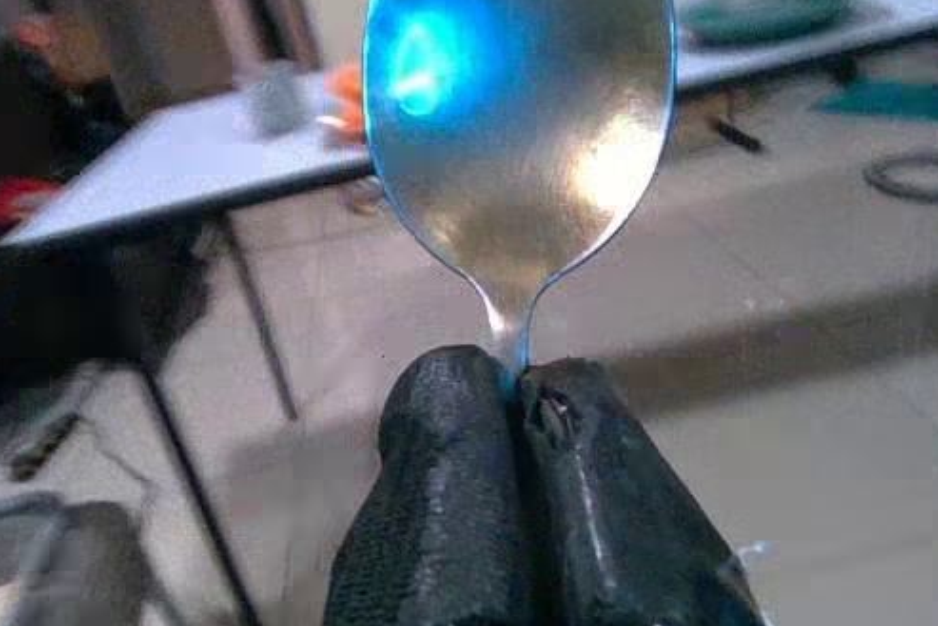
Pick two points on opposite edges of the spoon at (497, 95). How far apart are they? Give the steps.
Real size ≈ 4.6 cm
Opposite edges: (364, 95), (672, 95)
Size in the image = 672 − 364 = 308 px
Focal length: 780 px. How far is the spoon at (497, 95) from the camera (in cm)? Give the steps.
Depth = focal length × real size ÷ size in the image = 780 × 4.6 ÷ 308 = 11.6 cm
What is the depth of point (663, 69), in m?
0.11
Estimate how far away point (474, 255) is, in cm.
11.4
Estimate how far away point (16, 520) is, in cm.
79.9
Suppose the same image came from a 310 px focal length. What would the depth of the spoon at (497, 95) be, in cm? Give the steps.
Depth = focal length × real size ÷ size in the image = 310 × 4.6 ÷ 308 = 4.6 cm
